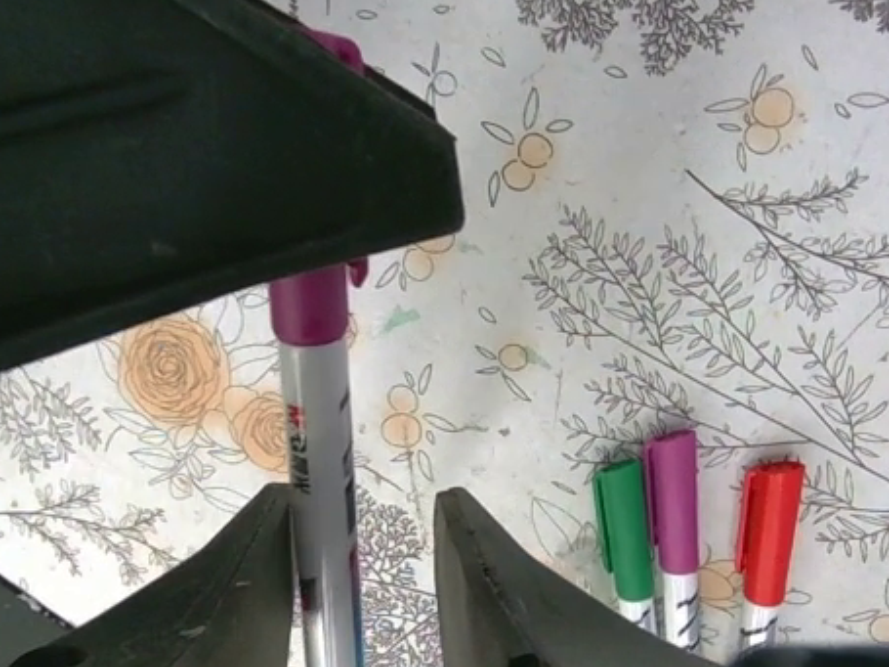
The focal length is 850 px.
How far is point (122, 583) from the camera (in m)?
0.308
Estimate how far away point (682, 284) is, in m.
0.232
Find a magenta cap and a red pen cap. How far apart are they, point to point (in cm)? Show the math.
Magenta cap: pixel (669, 454), depth ≈ 23.4 cm
Red pen cap: pixel (772, 489), depth ≈ 22.9 cm
Difference across the image ≈ 2.8 cm
Depth difference = 23.4 - 22.9 = 0.5 cm
Total distance = √(difference across the image² + depth difference²) = √(2.8² + 0.5²) = 2.8 cm
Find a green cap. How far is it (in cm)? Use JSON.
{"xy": [618, 484], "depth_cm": 24.0}
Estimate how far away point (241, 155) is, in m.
0.095
